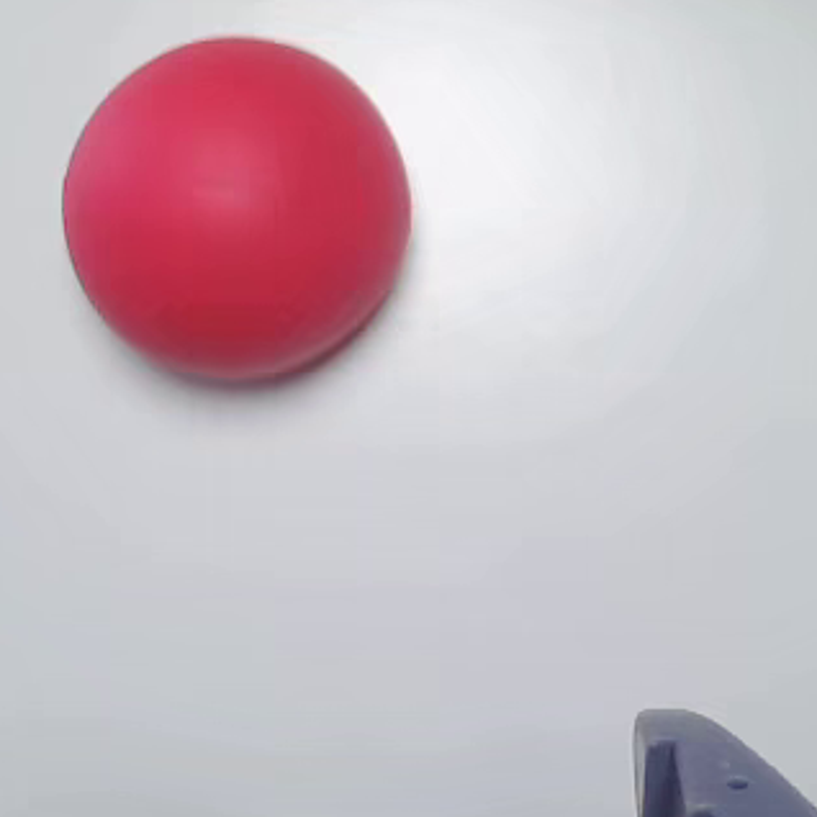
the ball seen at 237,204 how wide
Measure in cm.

Somewhere near 5.7 centimeters.

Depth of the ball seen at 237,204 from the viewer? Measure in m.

That's 0.210 meters.

